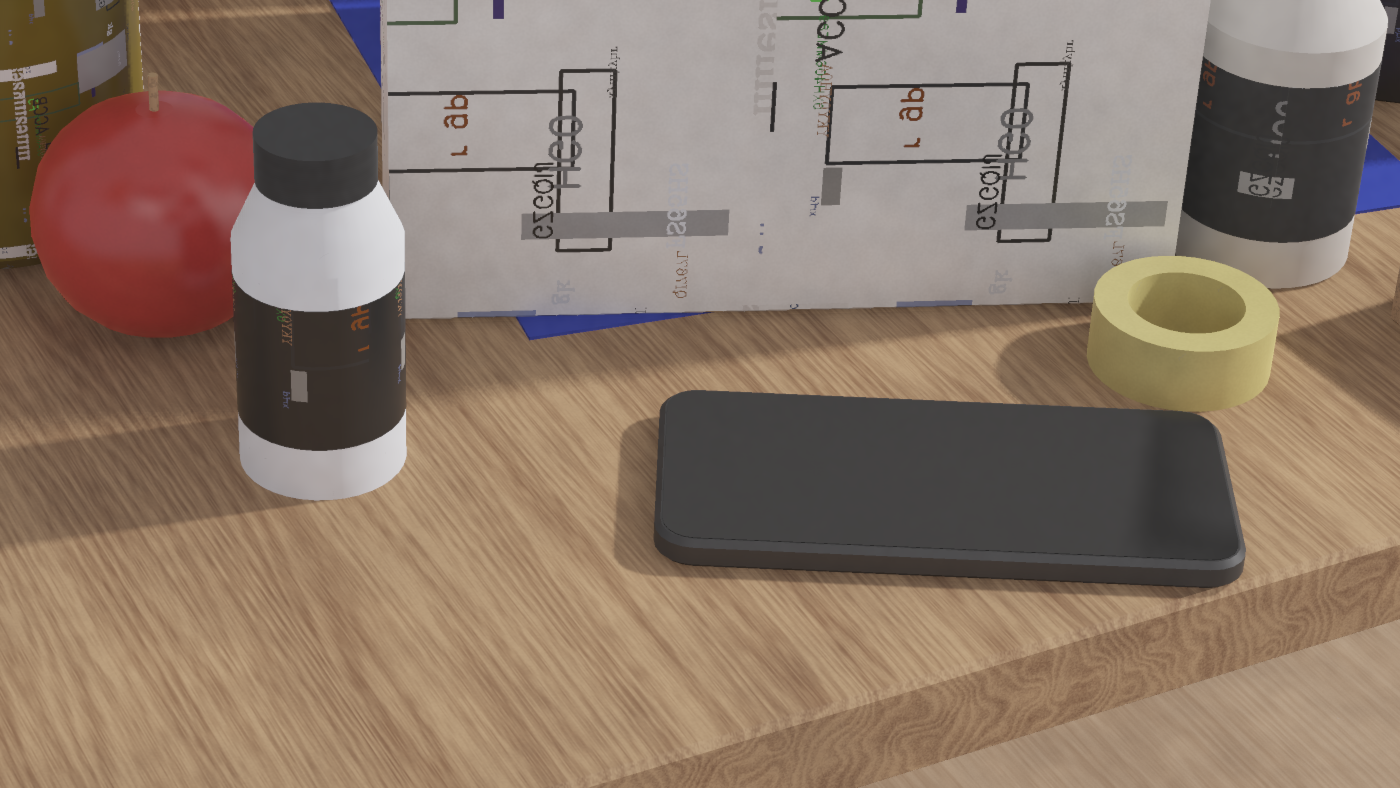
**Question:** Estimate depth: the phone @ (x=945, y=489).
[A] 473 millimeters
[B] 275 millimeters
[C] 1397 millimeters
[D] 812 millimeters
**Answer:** [D]

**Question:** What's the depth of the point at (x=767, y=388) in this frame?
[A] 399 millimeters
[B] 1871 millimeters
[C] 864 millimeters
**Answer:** [C]

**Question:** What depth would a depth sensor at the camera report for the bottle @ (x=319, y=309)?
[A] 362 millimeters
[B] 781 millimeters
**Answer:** [B]

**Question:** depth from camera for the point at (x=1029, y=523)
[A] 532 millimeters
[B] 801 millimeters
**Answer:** [B]

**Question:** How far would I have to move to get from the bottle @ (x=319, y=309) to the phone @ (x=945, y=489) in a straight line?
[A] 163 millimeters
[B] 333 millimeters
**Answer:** [A]

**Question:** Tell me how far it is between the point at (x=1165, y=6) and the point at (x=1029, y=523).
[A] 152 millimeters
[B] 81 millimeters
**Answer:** [A]

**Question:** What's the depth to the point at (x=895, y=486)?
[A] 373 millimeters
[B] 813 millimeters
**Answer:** [B]

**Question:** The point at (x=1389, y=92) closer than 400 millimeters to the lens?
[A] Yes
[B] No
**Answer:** [B]

